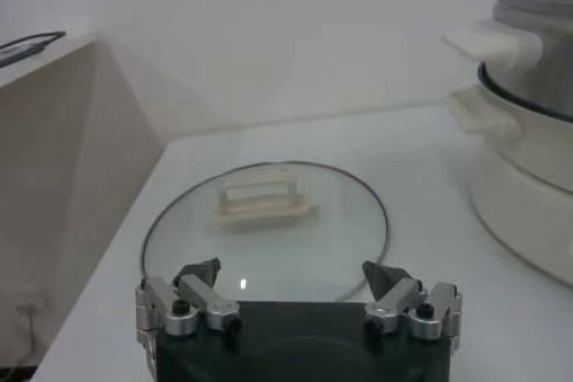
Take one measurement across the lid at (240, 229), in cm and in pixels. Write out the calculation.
True size ~ 28.1 cm
Endpoints: (150, 228), (388, 233)
Size in the image = sqrt((388 - 150)**2 + (233 - 228)**2) = 238 px
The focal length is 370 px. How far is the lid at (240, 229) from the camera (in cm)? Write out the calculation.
Depth = focal length * true size / size in the image = 370 * 28.1 / 238 = 43.7 cm
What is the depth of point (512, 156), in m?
0.306
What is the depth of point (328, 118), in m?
0.644
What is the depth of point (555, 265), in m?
0.298
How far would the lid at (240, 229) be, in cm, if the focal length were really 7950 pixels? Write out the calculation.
Depth = focal length * true size / size in the image = 7950 * 28.1 / 238 = 938.6 cm
